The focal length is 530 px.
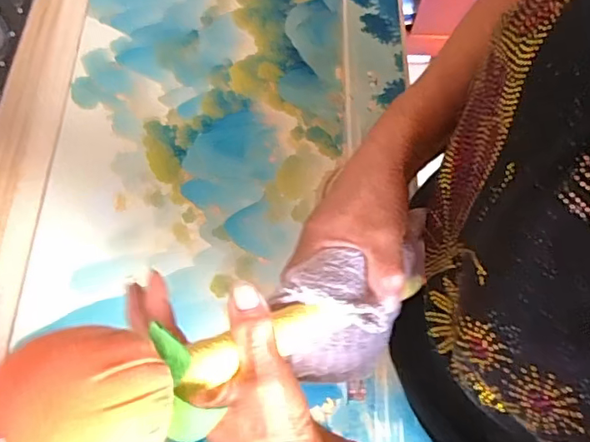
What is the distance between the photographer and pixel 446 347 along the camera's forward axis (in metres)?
0.335

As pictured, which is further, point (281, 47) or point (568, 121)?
point (281, 47)

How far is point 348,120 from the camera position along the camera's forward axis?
0.597 m

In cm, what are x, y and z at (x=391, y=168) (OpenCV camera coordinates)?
(6.4, -3.6, 35.6)

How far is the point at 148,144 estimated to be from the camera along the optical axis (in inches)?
22.76

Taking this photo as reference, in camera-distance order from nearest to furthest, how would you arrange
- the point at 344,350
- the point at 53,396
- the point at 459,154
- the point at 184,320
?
the point at 53,396 < the point at 459,154 < the point at 344,350 < the point at 184,320

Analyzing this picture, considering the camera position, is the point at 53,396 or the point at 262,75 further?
the point at 262,75

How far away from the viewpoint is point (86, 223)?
1.798 feet

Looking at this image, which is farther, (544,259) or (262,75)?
(262,75)

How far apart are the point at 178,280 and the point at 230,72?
9.91 inches

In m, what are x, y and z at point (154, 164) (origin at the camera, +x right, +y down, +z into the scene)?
(-0.154, -0.063, 0.570)

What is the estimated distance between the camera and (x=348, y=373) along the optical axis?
0.393 metres

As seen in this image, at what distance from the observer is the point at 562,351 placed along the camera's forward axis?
0.219 m

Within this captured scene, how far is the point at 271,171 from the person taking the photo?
1.868 ft

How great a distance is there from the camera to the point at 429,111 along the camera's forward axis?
360mm

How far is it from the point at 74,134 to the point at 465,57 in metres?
0.426

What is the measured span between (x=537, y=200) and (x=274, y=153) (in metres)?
0.375

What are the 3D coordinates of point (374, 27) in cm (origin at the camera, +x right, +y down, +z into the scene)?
(9.8, -24.1, 64.7)

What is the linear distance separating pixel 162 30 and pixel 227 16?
83 millimetres

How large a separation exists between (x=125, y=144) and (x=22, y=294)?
18.7 centimetres

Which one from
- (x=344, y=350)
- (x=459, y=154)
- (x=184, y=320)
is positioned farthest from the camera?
(x=184, y=320)

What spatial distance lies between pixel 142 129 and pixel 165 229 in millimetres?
125

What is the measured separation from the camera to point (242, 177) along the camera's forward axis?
1.853 ft
